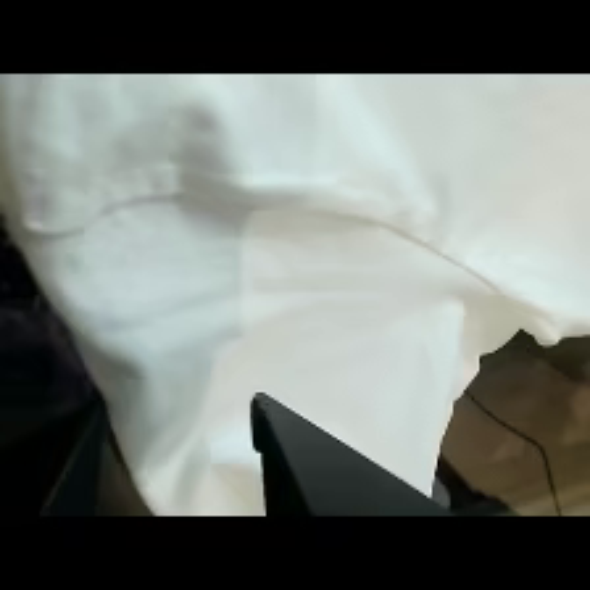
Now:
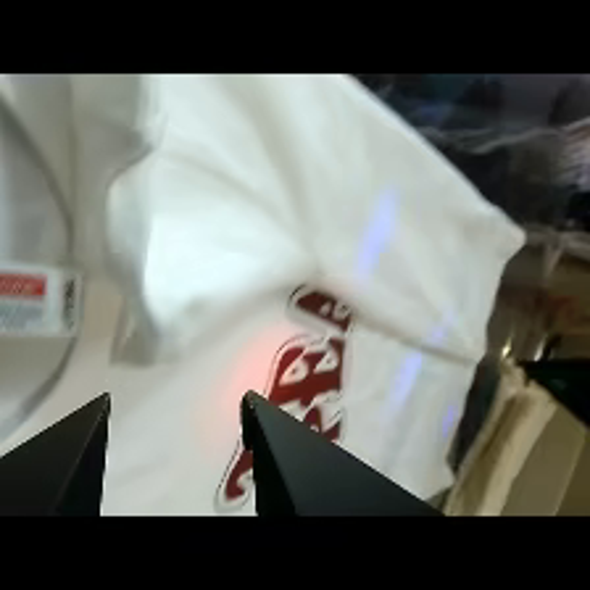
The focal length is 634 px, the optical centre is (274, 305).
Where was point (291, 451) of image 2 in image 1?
on the gripper
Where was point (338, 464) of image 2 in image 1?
on the gripper
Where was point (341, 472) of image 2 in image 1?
on the gripper
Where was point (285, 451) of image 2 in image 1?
on the gripper
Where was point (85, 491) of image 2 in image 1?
on the gripper
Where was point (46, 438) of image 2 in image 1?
on the gripper
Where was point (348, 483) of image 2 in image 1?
on the gripper
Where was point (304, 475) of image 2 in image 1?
on the gripper
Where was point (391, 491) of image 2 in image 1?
on the gripper
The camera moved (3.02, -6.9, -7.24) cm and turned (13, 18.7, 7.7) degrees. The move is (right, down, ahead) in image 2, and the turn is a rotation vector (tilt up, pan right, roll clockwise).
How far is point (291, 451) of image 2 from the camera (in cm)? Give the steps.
Same point in image 1: it moves with the camera, so can't triangulate
Depth by eye ≈ 12.5 cm
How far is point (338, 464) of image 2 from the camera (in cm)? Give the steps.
Same point in image 1: it moves with the camera, so can't triangulate
Depth by eye ≈ 11.8 cm
